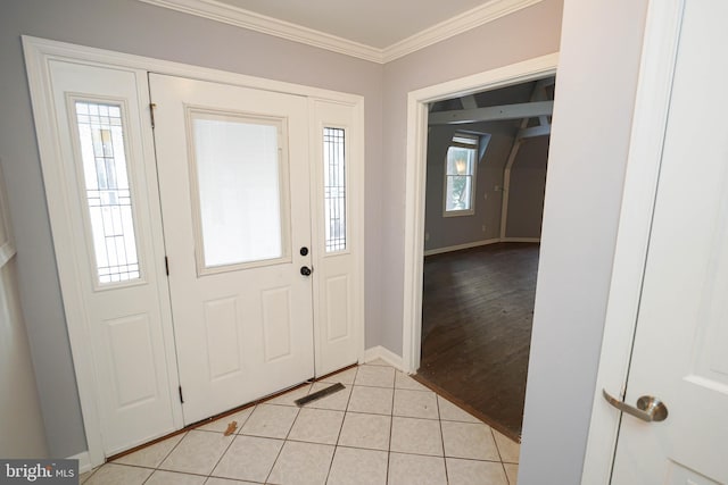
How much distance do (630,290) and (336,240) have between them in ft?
6.22

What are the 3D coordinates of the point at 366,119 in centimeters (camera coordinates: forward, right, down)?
(250, 2, -94)

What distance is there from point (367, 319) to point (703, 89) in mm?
2403

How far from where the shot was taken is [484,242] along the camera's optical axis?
7.70 m

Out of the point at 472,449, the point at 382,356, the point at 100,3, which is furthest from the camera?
the point at 382,356

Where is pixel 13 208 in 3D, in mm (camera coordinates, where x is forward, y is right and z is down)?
(1464, -1563, -152)

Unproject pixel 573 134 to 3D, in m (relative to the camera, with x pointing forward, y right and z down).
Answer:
(1.02, 0.65, -0.34)

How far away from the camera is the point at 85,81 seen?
1562 millimetres

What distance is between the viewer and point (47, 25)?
146 centimetres

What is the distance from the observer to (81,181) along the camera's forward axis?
1596 millimetres

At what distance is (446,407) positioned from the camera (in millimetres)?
2268

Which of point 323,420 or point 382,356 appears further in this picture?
point 382,356

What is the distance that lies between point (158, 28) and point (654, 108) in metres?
2.13

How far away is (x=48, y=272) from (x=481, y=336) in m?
3.26

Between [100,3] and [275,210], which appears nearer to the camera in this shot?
[100,3]

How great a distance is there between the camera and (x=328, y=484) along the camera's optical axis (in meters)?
1.67

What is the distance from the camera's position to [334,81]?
7.57 feet

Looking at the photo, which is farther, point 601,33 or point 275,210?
point 275,210

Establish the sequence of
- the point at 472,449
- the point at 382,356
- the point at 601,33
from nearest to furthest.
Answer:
the point at 601,33, the point at 472,449, the point at 382,356

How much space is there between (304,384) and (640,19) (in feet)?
8.62

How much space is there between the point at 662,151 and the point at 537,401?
2.99 feet

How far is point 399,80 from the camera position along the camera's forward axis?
7.95ft

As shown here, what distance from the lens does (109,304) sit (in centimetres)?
173
